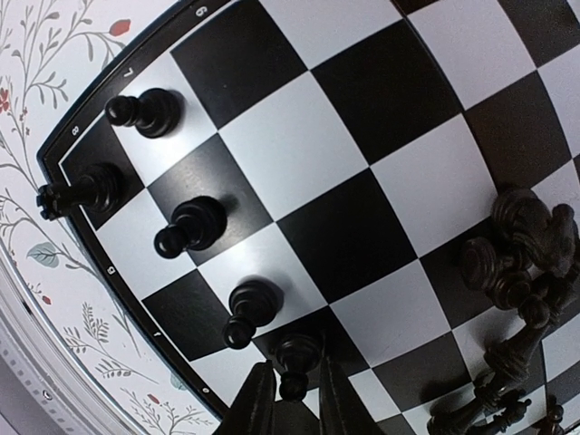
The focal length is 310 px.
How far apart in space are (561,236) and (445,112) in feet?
0.149

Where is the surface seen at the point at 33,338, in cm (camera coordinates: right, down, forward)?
(-18.4, 8.8, 15.6)

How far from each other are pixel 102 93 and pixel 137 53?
0.76 inches

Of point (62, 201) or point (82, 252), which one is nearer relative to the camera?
point (62, 201)

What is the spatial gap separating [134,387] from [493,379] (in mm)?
182

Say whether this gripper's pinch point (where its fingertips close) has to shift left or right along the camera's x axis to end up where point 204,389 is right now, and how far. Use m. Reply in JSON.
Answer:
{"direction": "left", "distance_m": 0.038}

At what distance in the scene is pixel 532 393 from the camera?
0.311ft

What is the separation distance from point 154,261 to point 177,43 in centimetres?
7.3

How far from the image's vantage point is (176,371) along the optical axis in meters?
0.113

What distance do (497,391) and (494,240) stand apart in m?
0.060

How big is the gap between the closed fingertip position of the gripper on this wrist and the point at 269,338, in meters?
0.016

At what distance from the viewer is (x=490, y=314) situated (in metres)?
0.088

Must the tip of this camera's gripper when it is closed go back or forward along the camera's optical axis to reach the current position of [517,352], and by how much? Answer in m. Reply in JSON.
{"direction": "back", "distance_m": 0.017}

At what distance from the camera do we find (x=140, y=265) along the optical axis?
0.334 feet

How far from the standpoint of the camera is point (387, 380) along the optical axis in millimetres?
100

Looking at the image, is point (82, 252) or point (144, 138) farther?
point (82, 252)

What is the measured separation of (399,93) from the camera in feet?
0.252

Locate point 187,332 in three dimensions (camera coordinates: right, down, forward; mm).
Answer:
(-39, 44, 106)

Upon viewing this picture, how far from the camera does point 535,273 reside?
0.082 metres

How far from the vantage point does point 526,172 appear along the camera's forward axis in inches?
2.97

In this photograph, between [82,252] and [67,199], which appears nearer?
[67,199]

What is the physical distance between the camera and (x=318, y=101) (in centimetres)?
8.1

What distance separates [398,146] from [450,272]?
0.042m

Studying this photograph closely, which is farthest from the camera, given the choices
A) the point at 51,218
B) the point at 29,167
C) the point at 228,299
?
the point at 29,167

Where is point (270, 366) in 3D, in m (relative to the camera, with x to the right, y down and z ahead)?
(-0.007, 0.047, 0.089)

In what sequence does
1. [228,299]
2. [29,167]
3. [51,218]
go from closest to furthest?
[51,218]
[228,299]
[29,167]

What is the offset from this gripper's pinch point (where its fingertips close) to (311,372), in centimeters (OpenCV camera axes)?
(0.6, 0.5, 1.0)
